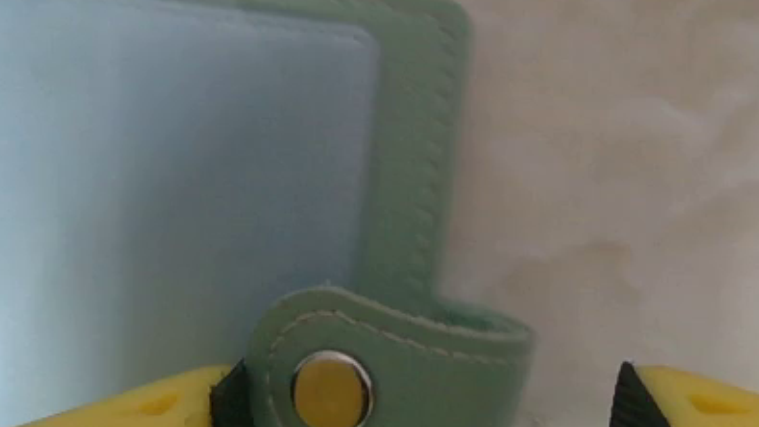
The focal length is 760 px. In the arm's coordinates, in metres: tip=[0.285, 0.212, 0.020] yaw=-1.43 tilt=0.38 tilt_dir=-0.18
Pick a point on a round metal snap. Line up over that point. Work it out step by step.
Round metal snap: at (325, 391)
Going straight down, the gripper lands at: (435, 403)
Offset right in the image ~ -0.014 m
Offset up in the image ~ 0.002 m
Image right, in the arm's axes = (cos(yaw), sin(yaw)) = (cos(-1.43), sin(-1.43)) = (0.140, -0.990)
Image up, in the arm's axes = (-sin(yaw), cos(yaw)) = (0.990, 0.140)
Move = offset right * image right + offset up * image up = -0.014 * (0.140, -0.990) + 0.002 * (0.990, 0.140) = (0.000, 0.014) m
Goal = tip + move = (0.285, 0.212) + (0.000, 0.014) = (0.285, 0.226) m
Length of the move = sqrt(0.000**2 + 0.014**2) = 0.014 m
Lined up before the move (within 0.02 m)? 0.014 < 0.02, so yes
